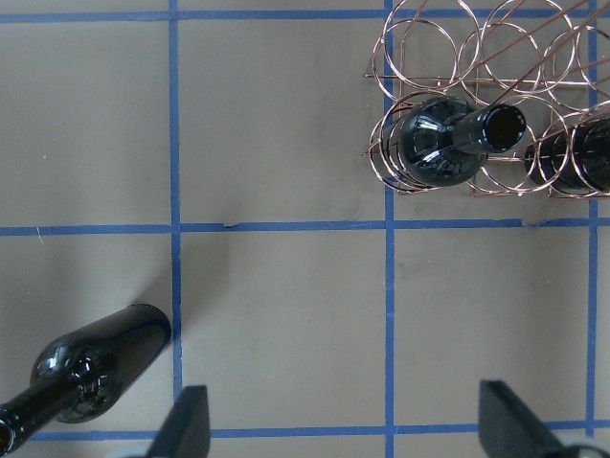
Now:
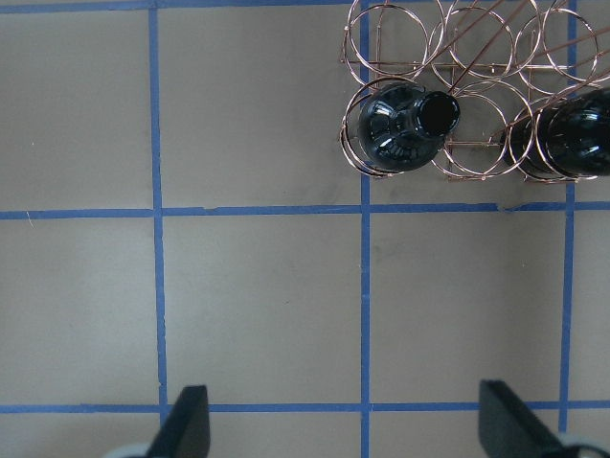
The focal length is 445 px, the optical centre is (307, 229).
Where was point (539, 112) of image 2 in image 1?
[574, 128]
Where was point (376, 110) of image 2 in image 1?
[419, 125]
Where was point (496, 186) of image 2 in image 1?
[521, 202]
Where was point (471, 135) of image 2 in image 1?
hidden
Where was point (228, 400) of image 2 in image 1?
[249, 424]
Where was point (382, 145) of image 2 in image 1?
[425, 159]
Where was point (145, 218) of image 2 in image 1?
[162, 235]
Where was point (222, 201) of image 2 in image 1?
[243, 217]
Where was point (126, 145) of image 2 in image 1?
[144, 158]
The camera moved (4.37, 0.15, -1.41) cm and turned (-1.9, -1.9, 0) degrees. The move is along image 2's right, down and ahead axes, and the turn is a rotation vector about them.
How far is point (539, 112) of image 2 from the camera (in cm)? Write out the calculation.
Same point in image 1: (574, 128)
Lens distortion: small
Without the rotation = (574, 128) rotated by (1.9, 1.9, 0) degrees = (597, 110)
Parallax in x = 597 - 539 = 58 px
Pixels from centre = 597 - 307 = 290 px
Depth = (focal length * move right - pixels from centre * move ahead) / parallax = (445 * 4.37 - 290 * (-1.41)) / 58 = (1944.65 - (-408.9)) / 58 = 2353.55 / 58 = 40.6 cm
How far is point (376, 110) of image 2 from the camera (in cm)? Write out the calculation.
Same point in image 1: (419, 125)
Lens distortion: small
Without the rotation = (419, 125) rotated by (1.9, 1.9, 0) degrees = (436, 108)
Parallax in x = 436 - 376 = 60 px
Pixels from centre = 436 - 307 = 129 px
Depth = (focal length * move right - pixels from centre * move ahead) / parallax = (445 * 4.37 - 129 * (-1.41)) / 60 = (1944.65 - (-181.89)) / 60 = 2126.54 / 60 = 35.4 cm
